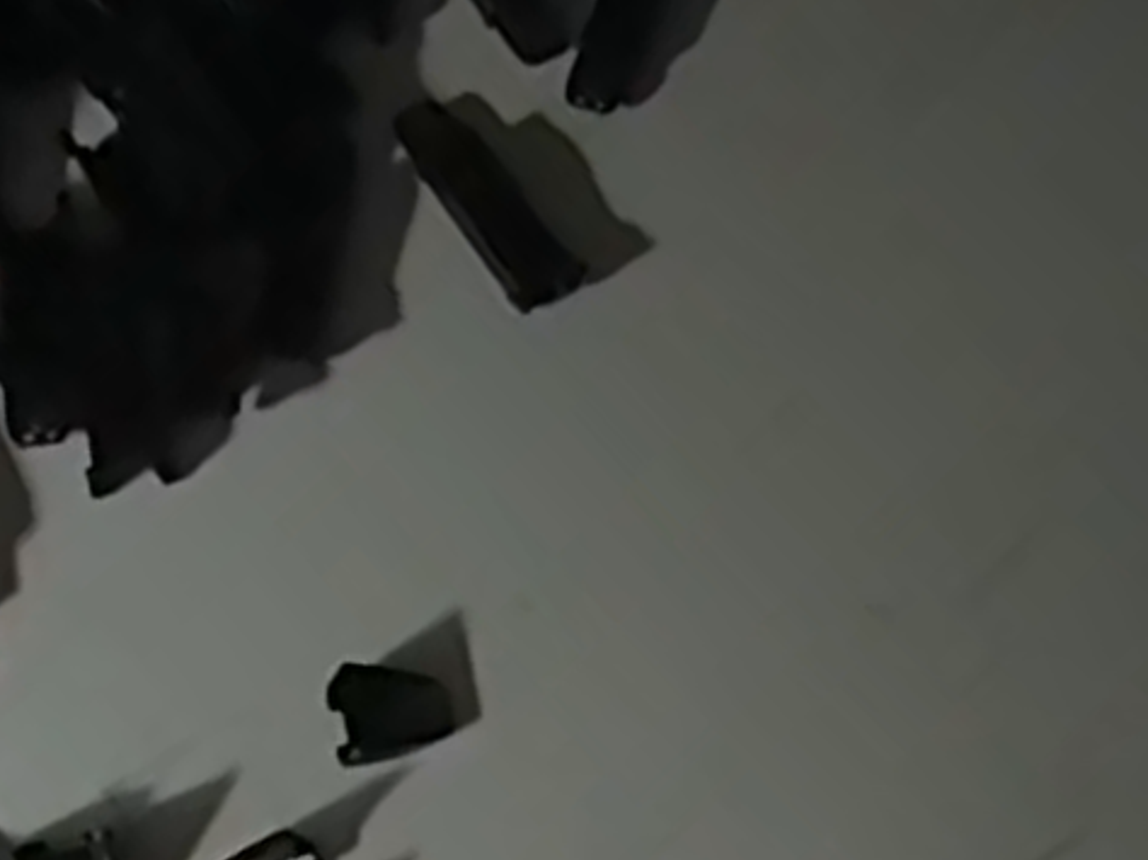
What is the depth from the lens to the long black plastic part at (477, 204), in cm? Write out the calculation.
Opposite edges: (408, 106), (558, 299)
Actual size across the view ≈ 5.8 cm
Size in the image = sqrt((558 - 408)^2 + (299 - 106)^2) = 244 px
Focal length ≈ 1850 px
Depth = focal length * actual size / size in the image = 1850 * 5.8 / 244 = 44.0 cm
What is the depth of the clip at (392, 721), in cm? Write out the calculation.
Opposite edges: (328, 707), (455, 707)
Actual size across the view ≈ 2.6 cm
Size in the image = 455 - 328 = 127 px
Depth = focal length * actual size / size in the image = 1850 * 2.6 / 127 = 37.9 cm
